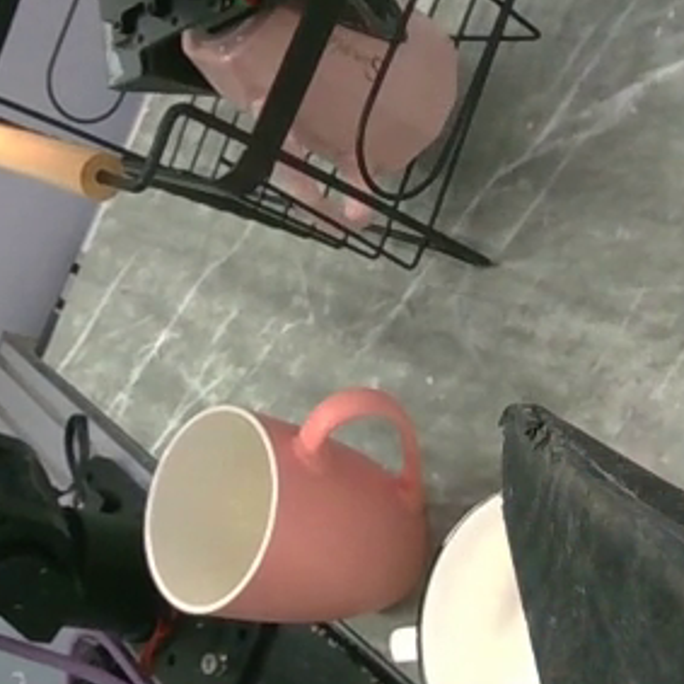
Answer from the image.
(1) If a robot mixed up left and right and fetched what it thought was the right one of the pink mug near [286, 523] and the white mug near [465, 644] in this image, which would it bring, the pink mug near [286, 523] or the white mug near [465, 644]? Format: JSON
Solution: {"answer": "the pink mug"}
(2) Which way in the image would the white mug near [465, 644] need to slide to cover the pink mug near [286, 523], left or right? Format: JSON
Solution: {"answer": "left"}
(3) Taking the top-left corner as the origin, which would have the minimum y pixel coordinate, the white mug near [465, 644] or the pink mug near [286, 523]? Format: JSON
Solution: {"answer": "the pink mug"}
(4) Rotating the picture 90 degrees counterclockwise, which would sit farther right, the white mug near [465, 644] or the pink mug near [286, 523]? Format: JSON
Solution: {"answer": "the white mug"}
